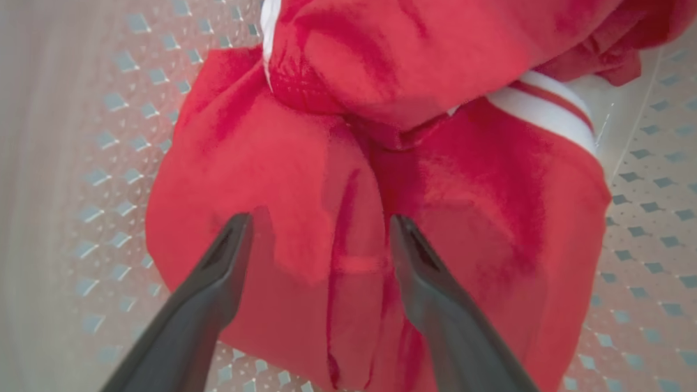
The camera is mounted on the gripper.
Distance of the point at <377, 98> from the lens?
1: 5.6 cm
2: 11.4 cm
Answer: 2
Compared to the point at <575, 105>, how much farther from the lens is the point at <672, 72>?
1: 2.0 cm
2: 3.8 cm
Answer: 2
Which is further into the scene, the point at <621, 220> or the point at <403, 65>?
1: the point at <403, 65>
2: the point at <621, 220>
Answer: 2
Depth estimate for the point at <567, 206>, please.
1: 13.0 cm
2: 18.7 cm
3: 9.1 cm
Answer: 1
